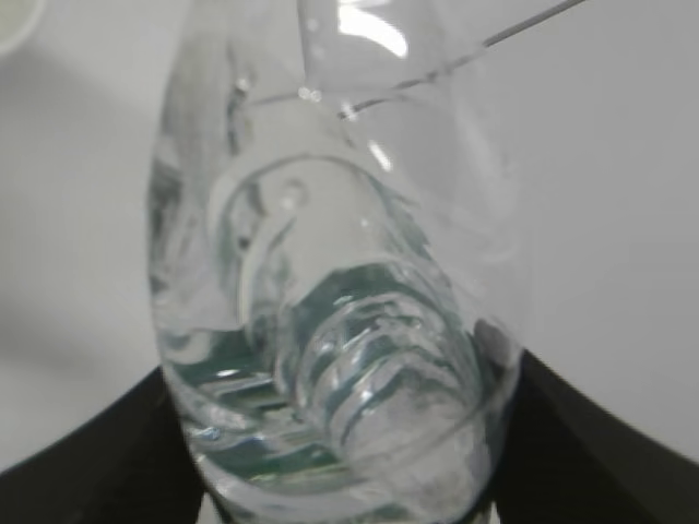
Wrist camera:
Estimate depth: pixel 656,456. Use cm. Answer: 7.1
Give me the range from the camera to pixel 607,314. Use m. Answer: 0.325
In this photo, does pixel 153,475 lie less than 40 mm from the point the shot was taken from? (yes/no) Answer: no
